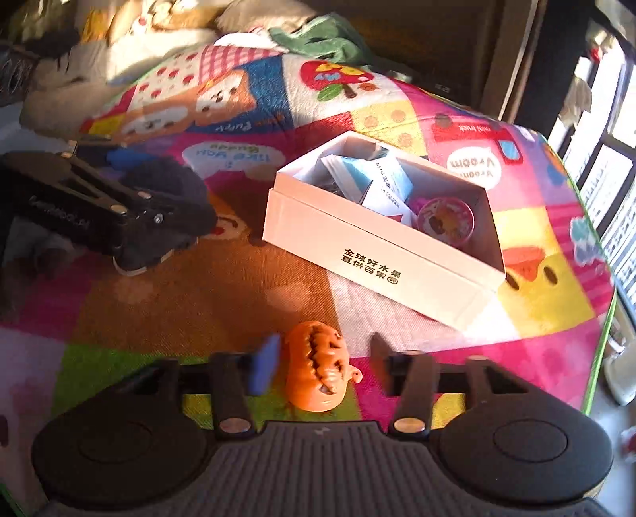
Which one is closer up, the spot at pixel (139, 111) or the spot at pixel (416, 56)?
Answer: the spot at pixel (139, 111)
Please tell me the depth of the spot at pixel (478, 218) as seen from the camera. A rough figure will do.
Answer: around 31 centimeters
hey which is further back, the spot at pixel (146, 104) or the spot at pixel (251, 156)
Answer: the spot at pixel (146, 104)
